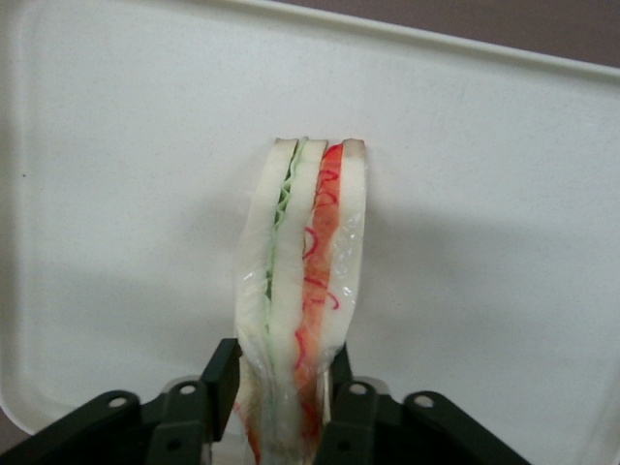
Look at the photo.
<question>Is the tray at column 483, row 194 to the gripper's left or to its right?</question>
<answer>right</answer>
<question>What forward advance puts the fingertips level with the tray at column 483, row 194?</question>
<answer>4.4 cm</answer>
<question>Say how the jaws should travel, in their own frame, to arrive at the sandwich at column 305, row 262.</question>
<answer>0.9 cm to the right, 4.6 cm up and 1.2 cm back</answer>
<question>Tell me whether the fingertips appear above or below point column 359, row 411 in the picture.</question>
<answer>above</answer>
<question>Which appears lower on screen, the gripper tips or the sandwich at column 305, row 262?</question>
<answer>the gripper tips</answer>
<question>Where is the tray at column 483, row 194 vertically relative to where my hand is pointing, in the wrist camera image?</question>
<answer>6.9 cm up</answer>
